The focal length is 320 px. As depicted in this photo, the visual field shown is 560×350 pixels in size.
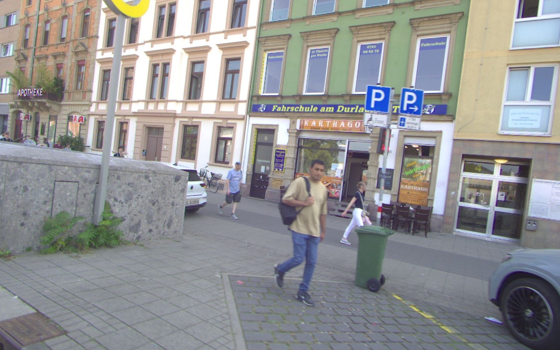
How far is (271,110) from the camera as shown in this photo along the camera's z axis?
15.3 meters

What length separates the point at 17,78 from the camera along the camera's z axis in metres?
26.3

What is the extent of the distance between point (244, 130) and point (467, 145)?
383 inches

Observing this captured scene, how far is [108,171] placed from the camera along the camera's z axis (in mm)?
5070

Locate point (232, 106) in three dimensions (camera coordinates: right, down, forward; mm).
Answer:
(-2451, -3411, 16711)

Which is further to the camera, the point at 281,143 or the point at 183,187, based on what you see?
the point at 281,143

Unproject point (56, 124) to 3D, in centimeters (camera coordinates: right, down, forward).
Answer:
(-1761, -381, 2550)

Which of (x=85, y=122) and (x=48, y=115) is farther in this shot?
(x=48, y=115)

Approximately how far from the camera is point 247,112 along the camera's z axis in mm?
15972

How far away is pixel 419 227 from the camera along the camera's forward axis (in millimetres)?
11634

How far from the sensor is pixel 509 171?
1414 centimetres

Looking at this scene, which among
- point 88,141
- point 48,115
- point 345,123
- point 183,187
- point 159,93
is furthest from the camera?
point 48,115

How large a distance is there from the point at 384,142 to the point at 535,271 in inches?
335

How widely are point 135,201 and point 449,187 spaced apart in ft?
33.7

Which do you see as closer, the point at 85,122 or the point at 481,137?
the point at 481,137

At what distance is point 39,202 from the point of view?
431cm

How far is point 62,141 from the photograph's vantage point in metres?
22.2

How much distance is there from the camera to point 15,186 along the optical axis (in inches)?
160

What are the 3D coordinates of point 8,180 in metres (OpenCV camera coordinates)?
(-3.36, 0.06, 4.00)

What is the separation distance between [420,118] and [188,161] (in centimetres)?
1474

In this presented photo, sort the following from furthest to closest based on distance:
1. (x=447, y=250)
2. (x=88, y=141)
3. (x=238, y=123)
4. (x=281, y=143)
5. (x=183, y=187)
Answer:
(x=88, y=141), (x=238, y=123), (x=281, y=143), (x=447, y=250), (x=183, y=187)

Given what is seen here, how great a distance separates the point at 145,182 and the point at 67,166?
1.30 meters

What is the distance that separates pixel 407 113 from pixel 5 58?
39.3m
